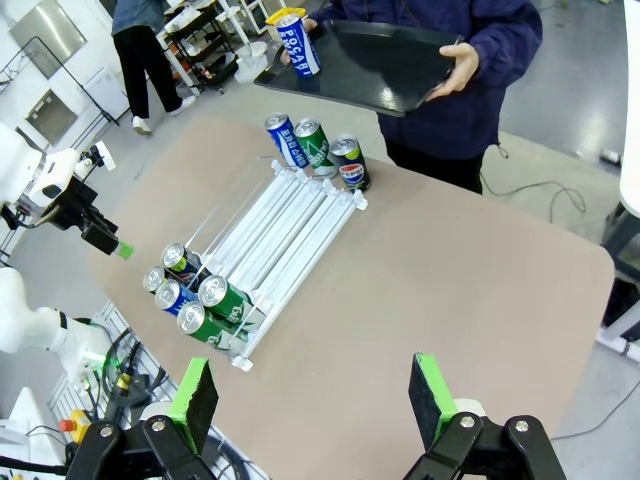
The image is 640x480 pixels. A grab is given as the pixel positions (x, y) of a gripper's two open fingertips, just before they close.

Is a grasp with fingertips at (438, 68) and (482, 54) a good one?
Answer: Yes

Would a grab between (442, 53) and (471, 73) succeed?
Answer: Yes

